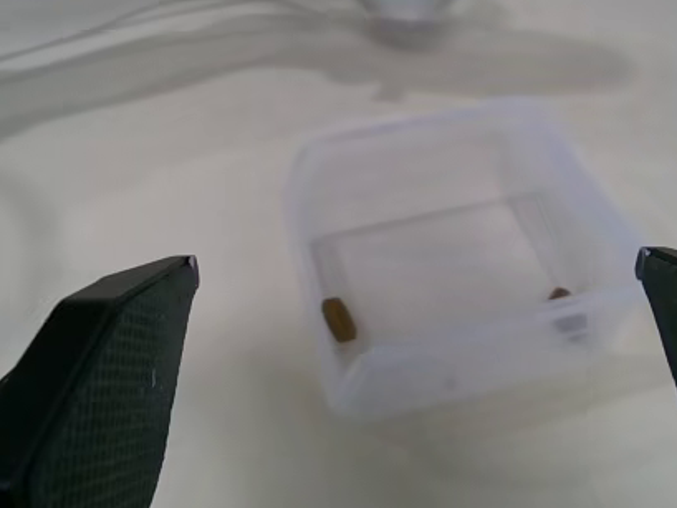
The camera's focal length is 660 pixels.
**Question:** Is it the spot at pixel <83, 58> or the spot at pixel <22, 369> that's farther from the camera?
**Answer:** The spot at pixel <83, 58>

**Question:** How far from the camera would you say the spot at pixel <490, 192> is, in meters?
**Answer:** 0.294 meters

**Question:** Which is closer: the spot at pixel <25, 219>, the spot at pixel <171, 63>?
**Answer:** The spot at pixel <25, 219>

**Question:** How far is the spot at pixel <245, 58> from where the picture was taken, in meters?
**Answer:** 0.382 meters

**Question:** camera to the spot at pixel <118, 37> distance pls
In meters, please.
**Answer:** 0.403 meters

